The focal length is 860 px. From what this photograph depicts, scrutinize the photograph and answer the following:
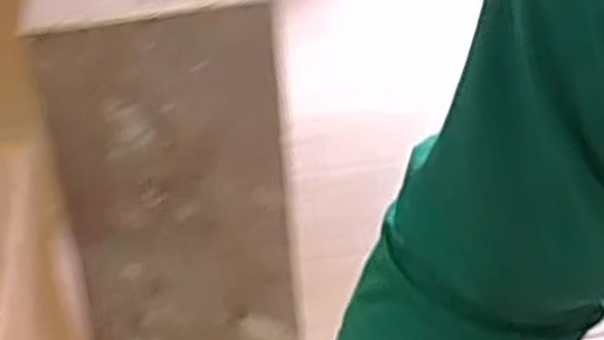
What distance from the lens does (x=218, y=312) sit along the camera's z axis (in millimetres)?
964

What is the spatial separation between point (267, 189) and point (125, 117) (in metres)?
0.169

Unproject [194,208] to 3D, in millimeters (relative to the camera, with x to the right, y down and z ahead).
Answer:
(-110, 39, 872)

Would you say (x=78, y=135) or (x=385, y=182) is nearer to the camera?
(x=78, y=135)

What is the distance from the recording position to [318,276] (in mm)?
1174

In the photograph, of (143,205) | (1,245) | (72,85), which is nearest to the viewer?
(1,245)

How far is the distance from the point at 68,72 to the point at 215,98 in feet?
0.470

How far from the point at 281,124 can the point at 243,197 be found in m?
0.088

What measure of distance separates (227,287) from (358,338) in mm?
521

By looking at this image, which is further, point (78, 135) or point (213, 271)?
point (213, 271)

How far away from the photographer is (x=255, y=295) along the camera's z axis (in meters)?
0.960

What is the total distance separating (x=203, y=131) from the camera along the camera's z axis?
32.94 inches

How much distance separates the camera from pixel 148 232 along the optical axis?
2.871 feet

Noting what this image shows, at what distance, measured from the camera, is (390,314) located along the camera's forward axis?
43.9 cm

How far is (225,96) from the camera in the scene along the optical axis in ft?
2.702

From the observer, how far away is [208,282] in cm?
93.7

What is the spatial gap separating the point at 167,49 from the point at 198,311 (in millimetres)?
322

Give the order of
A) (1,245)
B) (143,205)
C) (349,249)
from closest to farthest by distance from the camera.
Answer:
(1,245)
(143,205)
(349,249)

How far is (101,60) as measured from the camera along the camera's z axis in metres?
0.765

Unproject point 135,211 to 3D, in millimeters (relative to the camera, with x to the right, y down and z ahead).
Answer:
(-168, 43, 861)

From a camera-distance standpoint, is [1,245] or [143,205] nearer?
[1,245]

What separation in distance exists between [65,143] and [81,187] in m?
0.051

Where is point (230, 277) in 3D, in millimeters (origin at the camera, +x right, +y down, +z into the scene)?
(-78, 117, 940)
